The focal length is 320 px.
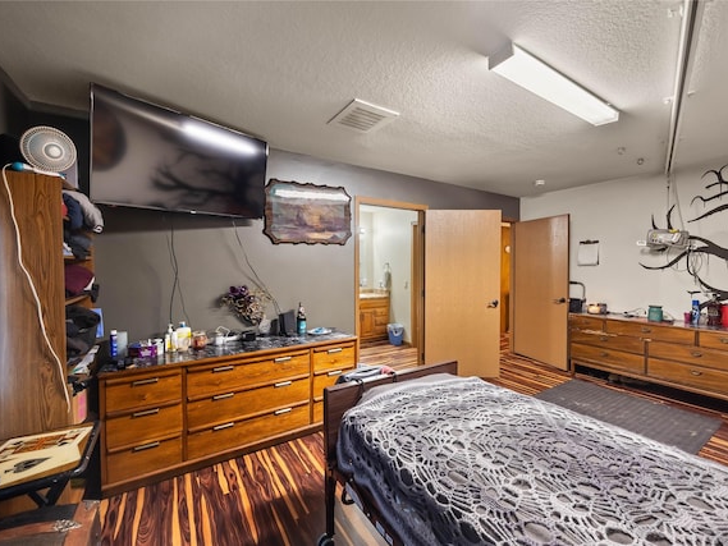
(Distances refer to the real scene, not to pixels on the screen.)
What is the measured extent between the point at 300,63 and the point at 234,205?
114 centimetres

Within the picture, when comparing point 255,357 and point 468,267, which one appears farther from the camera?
point 468,267

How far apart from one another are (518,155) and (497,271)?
1.40 metres

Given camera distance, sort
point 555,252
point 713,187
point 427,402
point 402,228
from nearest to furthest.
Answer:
point 427,402 < point 713,187 < point 555,252 < point 402,228

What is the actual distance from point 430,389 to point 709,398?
3.41 m

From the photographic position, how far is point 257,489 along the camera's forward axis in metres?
1.98

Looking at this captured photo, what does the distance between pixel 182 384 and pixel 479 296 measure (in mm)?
3165

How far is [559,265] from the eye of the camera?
13.7 feet

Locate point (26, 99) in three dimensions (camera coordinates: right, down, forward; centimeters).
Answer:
(-207, -107, 201)

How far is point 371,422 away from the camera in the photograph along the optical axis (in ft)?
4.54

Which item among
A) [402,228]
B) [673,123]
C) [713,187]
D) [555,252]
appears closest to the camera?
[673,123]

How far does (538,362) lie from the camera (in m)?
4.37

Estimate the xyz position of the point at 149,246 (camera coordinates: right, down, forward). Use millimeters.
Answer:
(-1581, -198, 2397)

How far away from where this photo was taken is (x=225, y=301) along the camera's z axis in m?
2.69

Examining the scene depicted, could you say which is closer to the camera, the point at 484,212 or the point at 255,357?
the point at 255,357

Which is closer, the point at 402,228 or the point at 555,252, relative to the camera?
the point at 555,252

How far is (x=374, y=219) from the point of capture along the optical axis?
6157mm

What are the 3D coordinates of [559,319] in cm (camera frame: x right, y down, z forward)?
(254, 60, 408)

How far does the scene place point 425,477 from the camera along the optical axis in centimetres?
108

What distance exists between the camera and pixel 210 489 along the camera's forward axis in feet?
6.48

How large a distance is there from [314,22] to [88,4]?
90 centimetres

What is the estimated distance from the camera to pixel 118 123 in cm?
182

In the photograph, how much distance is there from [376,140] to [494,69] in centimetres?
119
